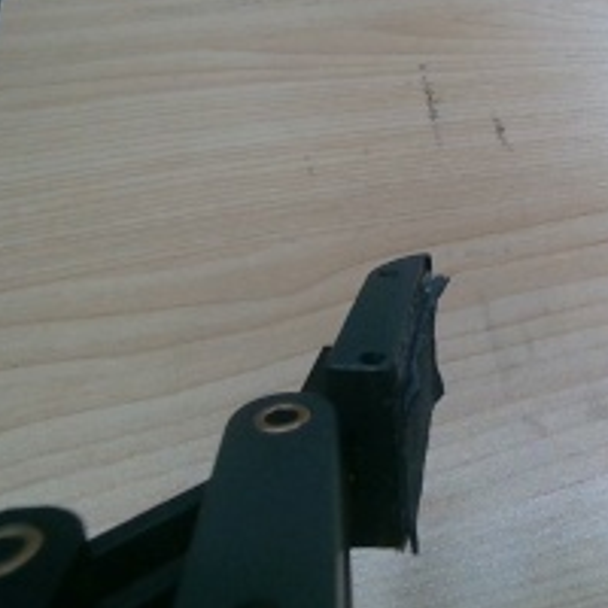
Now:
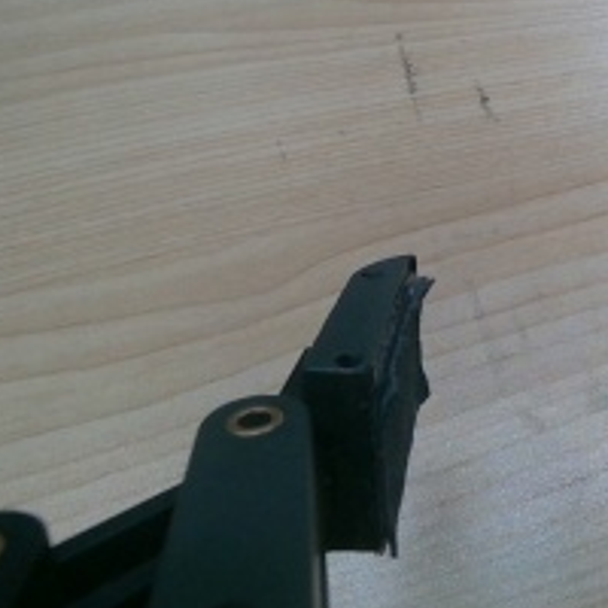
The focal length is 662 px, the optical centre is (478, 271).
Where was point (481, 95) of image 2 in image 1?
[497, 125]
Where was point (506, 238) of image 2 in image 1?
[516, 257]
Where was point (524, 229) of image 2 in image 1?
[533, 250]
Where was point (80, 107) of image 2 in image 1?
[119, 114]
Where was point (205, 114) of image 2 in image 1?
[238, 126]
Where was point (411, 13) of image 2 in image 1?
[435, 46]
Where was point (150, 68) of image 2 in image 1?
[187, 81]
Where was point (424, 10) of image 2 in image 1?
[446, 44]
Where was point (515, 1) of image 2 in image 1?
[531, 41]
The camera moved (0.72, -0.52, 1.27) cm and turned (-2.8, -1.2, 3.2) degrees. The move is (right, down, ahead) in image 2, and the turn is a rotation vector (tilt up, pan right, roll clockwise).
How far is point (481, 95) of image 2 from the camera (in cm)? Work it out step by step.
Same point in image 1: (497, 125)
Lens distortion: small
Corrected for the turn = (497, 125) rotated by (2.8, 1.2, -3.2) degrees = (502, 89)
Disparity in x = 502 − 481 = 21 px
Pixels from centre = 502 − 478 = 24 px
Depth = (focal length × move right − pixels from centre × move ahead) ÷ disparity = (662 × 0.72 − 24 × 1.27) ÷ 21 = (476.64 − 30.48) ÷ 21 = 446.16 ÷ 21 = 21.2 cm
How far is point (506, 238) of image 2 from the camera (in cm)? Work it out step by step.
Same point in image 1: (516, 257)
Lens distortion: small
Corrected for the turn = (516, 257) rotated by (2.8, 1.2, -3.2) degrees = (528, 222)
Disparity in x = 528 − 506 = 22 px
Pixels from centre = 528 − 478 = 50 px
Depth = (focal length × move right − pixels from centre × move ahead) ÷ disparity = (662 × 0.72 − 50 × 1.27) ÷ 22 = (476.64 − 63.5) ÷ 22 = 413.14 ÷ 22 = 18.8 cm
